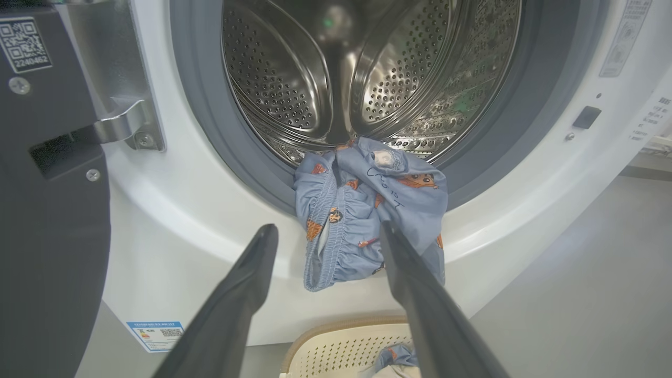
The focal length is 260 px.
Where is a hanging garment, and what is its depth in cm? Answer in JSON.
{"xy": [368, 210], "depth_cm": 25.2}
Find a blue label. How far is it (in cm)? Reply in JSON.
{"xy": [154, 333], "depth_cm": 32.5}
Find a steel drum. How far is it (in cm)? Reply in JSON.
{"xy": [315, 69], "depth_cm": 52.9}
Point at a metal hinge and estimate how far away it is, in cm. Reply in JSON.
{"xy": [121, 126], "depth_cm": 16.1}
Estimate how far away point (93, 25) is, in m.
0.135
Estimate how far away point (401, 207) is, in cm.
25.2
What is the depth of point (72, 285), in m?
0.150
